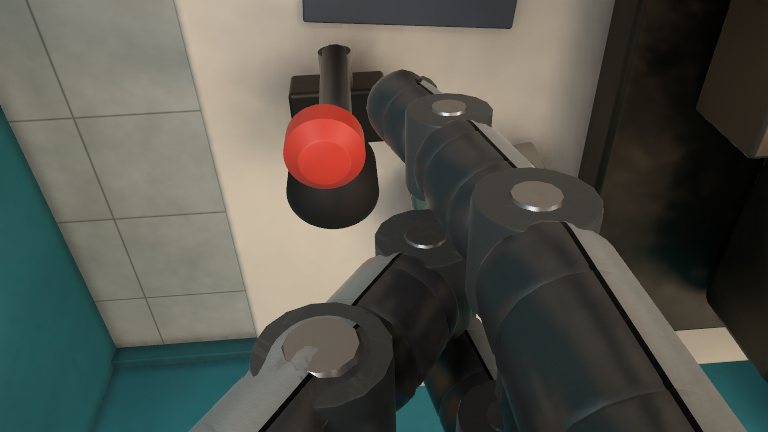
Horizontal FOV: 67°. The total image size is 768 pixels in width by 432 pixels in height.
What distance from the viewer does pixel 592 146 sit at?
1.830ft

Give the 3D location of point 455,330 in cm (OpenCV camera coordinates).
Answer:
(1.4, 2.2, 11.2)

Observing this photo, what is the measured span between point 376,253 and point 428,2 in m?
0.417

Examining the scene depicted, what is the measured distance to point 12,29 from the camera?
1.229m

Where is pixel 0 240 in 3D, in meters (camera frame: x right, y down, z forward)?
(-0.862, 0.055, 1.297)

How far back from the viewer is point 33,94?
1.320m

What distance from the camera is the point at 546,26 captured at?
1.658ft

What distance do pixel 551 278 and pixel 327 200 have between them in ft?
0.662

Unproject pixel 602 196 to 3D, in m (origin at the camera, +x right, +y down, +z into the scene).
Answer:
(0.213, -0.019, 0.561)

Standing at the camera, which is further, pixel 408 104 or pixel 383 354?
pixel 408 104

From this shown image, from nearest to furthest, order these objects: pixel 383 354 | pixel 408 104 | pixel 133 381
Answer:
pixel 383 354
pixel 408 104
pixel 133 381

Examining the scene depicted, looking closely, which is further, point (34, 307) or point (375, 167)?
point (34, 307)

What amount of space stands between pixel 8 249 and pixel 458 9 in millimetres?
1273

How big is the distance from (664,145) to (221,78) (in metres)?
0.407

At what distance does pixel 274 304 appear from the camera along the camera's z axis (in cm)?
68.9

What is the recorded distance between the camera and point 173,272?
1.677m

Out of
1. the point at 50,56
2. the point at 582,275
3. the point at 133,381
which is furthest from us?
the point at 133,381

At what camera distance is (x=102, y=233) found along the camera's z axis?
157.3cm

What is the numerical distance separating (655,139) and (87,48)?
120.0cm

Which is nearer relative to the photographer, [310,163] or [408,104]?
[408,104]

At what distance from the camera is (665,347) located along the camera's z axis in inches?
2.17

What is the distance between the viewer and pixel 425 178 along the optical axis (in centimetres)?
9.8

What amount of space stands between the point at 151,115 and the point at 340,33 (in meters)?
1.020
